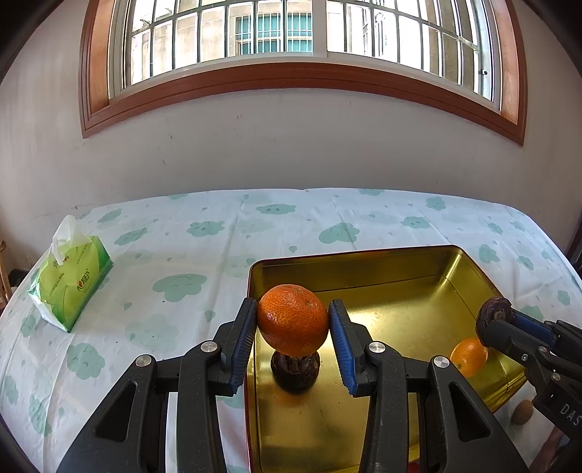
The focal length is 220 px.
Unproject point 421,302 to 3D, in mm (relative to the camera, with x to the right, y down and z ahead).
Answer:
(142, 62, 213)

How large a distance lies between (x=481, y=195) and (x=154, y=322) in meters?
0.933

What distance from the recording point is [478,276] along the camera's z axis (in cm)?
17.9

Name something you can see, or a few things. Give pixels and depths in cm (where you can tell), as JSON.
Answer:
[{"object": "green tissue pack", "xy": [69, 280]}, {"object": "cloud-print tablecloth", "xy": [164, 255], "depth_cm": 28.4}, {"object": "small tan fruit", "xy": [523, 412]}, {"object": "dark wrinkled fruit", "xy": [295, 369], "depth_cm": 14.2}, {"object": "gold tin tray", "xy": [411, 262], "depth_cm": 22.3}]

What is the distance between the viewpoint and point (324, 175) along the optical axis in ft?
1.841

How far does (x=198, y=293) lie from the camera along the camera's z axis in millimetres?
231

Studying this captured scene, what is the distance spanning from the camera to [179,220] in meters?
0.363

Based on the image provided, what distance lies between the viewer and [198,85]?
1.343 feet

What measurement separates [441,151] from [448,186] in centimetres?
12.1

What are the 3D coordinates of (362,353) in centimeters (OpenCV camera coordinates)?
(2.7, 4.1, 7.6)

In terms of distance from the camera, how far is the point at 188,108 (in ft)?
1.472

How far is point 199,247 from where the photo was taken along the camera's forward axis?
30.0 centimetres

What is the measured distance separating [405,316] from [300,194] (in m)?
0.306

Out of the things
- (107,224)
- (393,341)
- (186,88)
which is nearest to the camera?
(393,341)

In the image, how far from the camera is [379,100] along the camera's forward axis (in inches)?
17.38

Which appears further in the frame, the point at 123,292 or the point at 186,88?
the point at 186,88

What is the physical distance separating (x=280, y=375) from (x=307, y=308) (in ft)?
0.242

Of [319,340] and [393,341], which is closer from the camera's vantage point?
[319,340]
